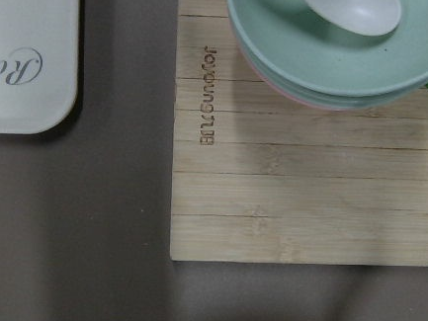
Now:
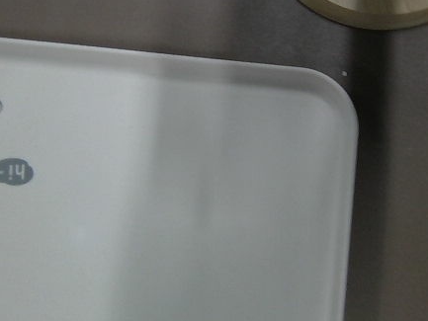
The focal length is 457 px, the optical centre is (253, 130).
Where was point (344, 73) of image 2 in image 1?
out of view
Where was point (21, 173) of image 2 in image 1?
out of view
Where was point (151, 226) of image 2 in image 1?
out of view
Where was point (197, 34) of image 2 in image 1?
out of view
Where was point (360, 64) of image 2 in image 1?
out of view
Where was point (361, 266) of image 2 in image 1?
out of view
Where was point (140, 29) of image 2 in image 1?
out of view
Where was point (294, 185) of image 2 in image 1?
out of view
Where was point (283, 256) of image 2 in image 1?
out of view
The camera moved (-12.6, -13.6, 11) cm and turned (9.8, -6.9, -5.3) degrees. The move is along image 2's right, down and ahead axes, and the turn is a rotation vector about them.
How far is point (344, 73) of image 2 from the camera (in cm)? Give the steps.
Match in image 1: out of view, so can't triangulate
Estimated depth ≈ 27.6 cm
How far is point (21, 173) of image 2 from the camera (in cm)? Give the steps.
Match in image 1: out of view, so can't triangulate
Estimated depth ≈ 28.1 cm
